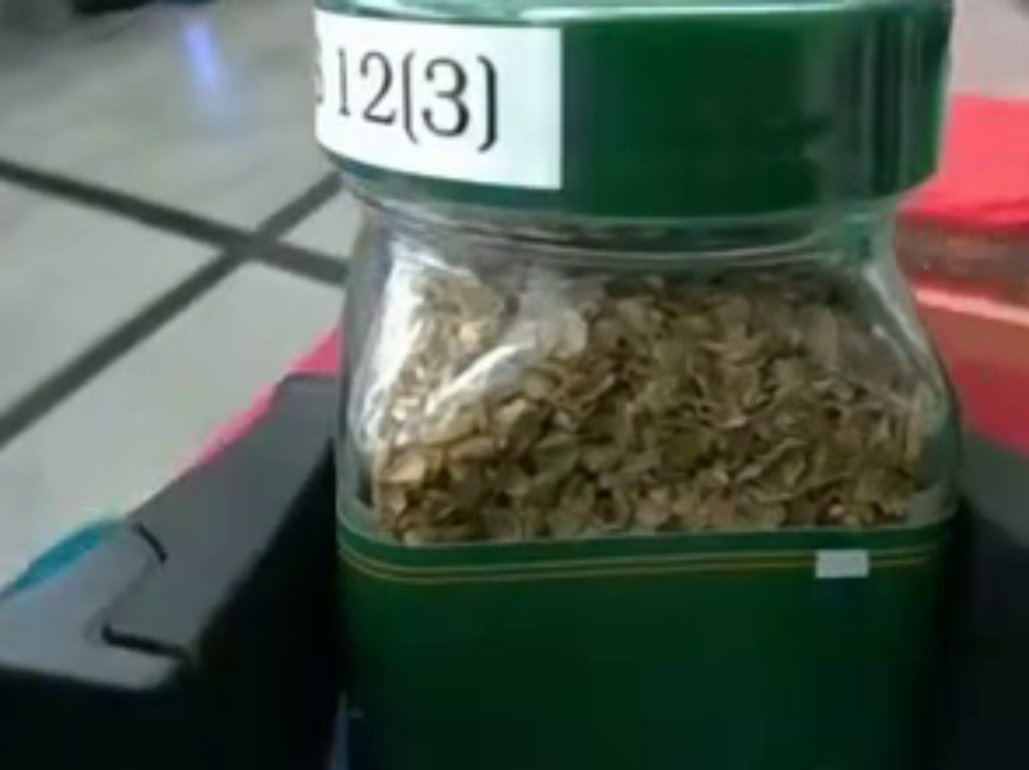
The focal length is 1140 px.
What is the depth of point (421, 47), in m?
0.064
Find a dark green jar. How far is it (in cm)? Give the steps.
Position in the image: (635, 404)
Edge pixels: (342, 415), (951, 395)
Size in pixels = sqrt((951 - 342)**2 + (415 - 395)**2) = 609 px
Real size ~ 3.8 cm
Depth = focal length * real size / size in pixels = 1140 * 3.8 / 609 = 7.1 cm
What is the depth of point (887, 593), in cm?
6.9
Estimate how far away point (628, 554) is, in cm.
6.6
